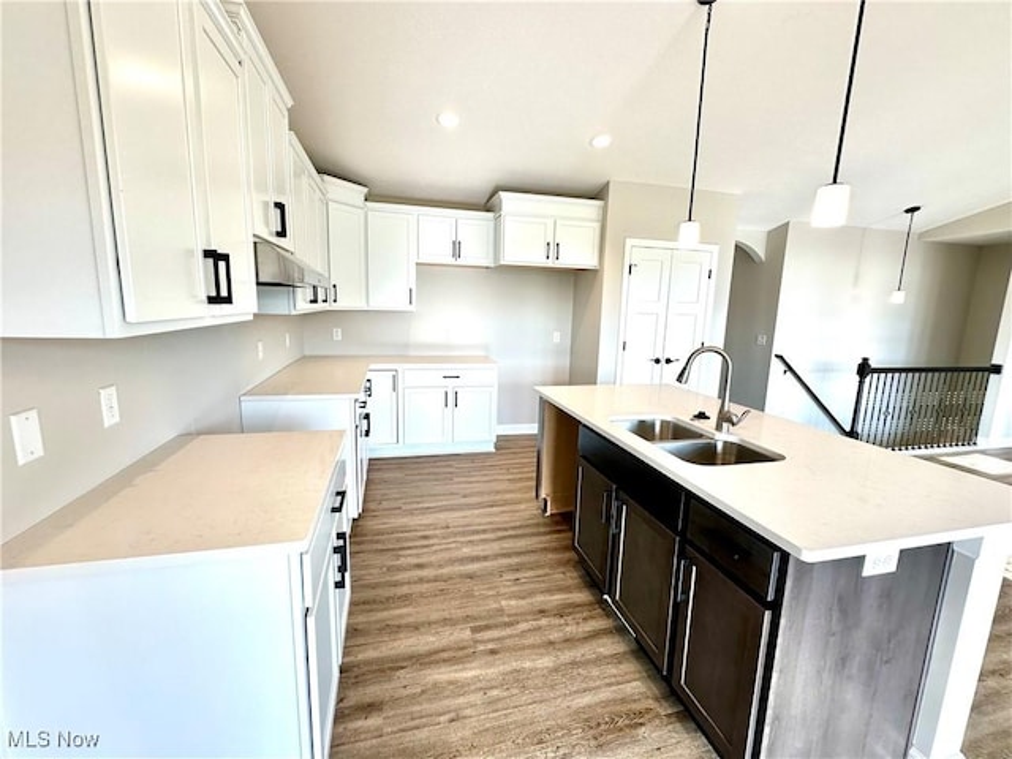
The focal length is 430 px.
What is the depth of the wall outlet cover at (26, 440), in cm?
104.6
